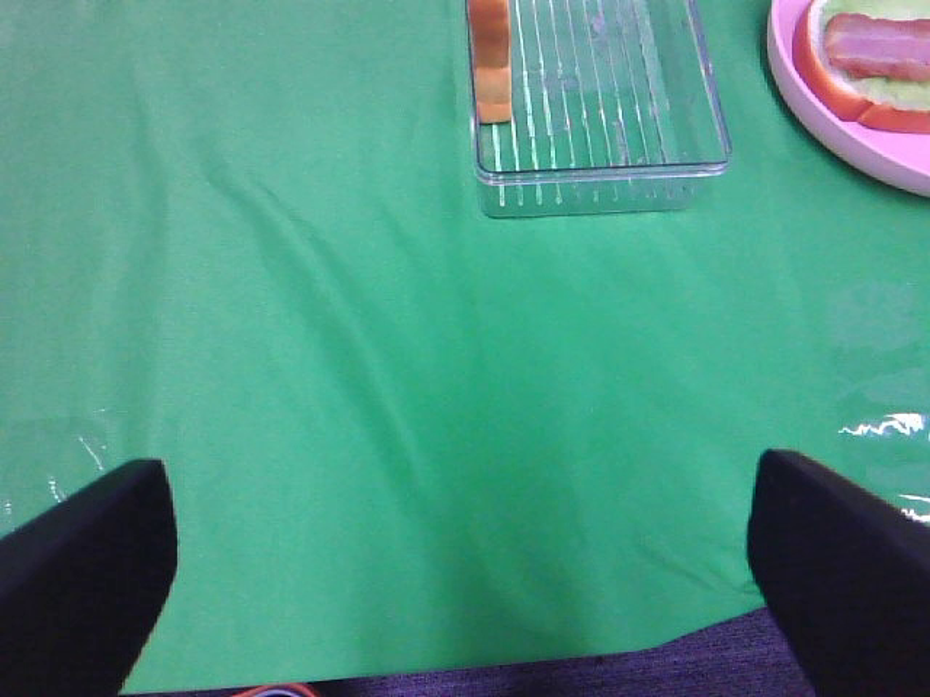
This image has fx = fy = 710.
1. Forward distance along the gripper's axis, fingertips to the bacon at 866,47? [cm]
Still 34.6 centimeters.
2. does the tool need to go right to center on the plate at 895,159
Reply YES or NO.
YES
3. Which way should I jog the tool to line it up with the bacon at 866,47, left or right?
Right, I think.
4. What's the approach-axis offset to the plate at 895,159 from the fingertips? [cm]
Around 29.0 centimeters forward.
